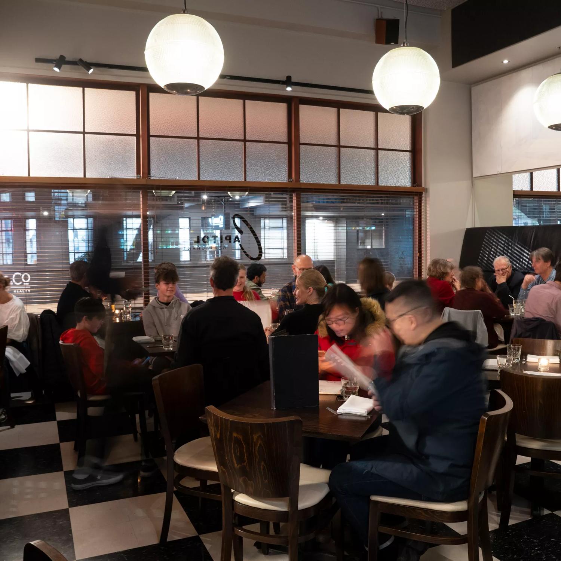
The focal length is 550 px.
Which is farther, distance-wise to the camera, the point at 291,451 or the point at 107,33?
the point at 107,33

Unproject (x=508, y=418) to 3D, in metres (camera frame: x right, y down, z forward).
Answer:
(0.82, 0.50, 1.99)

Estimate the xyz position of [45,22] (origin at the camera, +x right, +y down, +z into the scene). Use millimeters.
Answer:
(-2263, -2483, 5289)

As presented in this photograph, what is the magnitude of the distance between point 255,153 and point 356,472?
15.7ft

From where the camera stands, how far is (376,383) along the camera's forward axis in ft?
7.15

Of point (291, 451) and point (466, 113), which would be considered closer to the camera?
point (291, 451)

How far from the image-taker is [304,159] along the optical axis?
21.3ft

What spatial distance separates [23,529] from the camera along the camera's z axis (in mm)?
2717

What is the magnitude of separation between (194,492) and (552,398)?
168 centimetres

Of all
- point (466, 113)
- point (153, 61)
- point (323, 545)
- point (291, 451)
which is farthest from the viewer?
point (466, 113)

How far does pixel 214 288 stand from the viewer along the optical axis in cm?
322

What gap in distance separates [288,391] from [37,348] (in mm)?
3586

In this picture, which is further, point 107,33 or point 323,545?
point 107,33

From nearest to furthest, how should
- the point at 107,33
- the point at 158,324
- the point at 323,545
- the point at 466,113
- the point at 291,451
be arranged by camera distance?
the point at 291,451
the point at 323,545
the point at 158,324
the point at 107,33
the point at 466,113

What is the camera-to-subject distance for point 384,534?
2.16m

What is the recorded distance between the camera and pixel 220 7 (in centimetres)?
555

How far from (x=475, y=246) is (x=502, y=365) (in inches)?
160

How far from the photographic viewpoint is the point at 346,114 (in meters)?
6.71

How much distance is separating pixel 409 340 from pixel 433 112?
5538 millimetres

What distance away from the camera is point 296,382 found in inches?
94.7

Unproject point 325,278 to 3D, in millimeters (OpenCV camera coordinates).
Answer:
(455, -21, 5504)

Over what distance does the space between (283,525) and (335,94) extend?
5121 millimetres

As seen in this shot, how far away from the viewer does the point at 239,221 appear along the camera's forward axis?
244 inches
